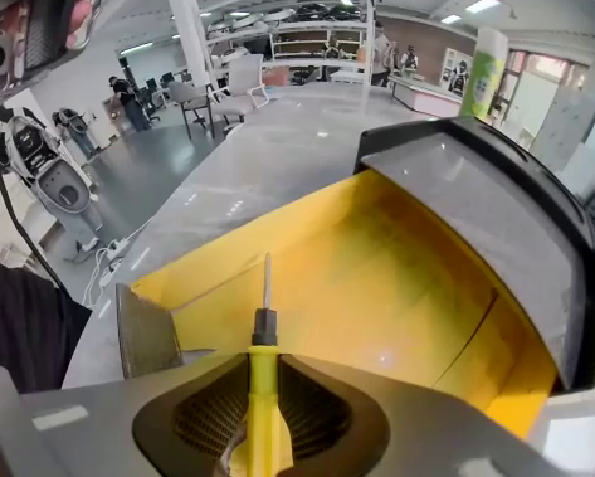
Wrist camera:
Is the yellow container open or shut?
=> Open
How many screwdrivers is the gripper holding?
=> The gripper is holding one screwdriver.
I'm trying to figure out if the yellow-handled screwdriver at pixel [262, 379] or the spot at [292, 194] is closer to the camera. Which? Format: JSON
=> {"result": "yellow-handled screwdriver at pixel [262, 379]"}
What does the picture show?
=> A gripper holds a yellow-handled screwdriver over a yellow, open-topped container on a grey table, with chairs, shelves and people in the room behind.
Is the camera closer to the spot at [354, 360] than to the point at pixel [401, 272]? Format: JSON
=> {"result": true}
